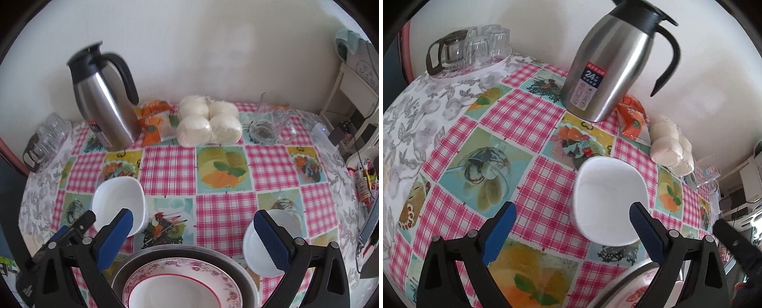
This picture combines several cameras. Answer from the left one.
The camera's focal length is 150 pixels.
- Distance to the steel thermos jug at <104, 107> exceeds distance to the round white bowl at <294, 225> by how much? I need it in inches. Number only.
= 2.2
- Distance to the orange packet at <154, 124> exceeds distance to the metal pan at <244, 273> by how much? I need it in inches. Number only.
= 6.8
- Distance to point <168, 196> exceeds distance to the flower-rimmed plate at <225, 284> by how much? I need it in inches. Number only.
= 4.8
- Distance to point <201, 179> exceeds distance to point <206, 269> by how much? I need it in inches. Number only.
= 4.9
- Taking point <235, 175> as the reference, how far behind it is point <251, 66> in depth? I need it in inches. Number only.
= 1.8
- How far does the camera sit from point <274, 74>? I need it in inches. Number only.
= 14.0
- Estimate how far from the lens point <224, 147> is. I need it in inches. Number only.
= 13.4
